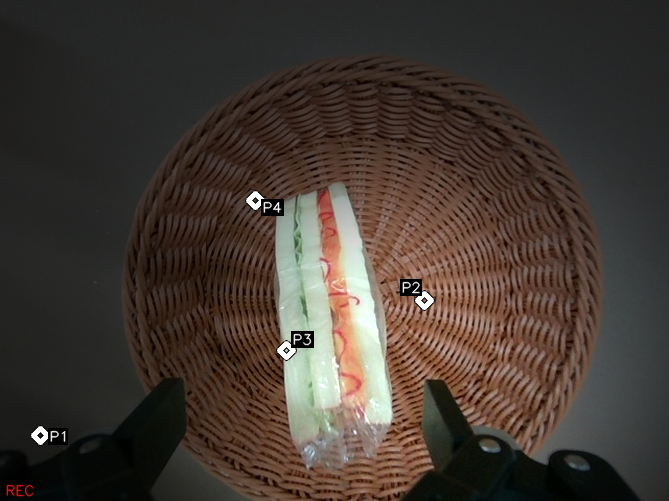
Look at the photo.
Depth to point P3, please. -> 19.7cm
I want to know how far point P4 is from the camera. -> 28.1cm
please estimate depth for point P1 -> 31.6cm
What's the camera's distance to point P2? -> 28.7cm
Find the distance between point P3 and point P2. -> 12.5cm
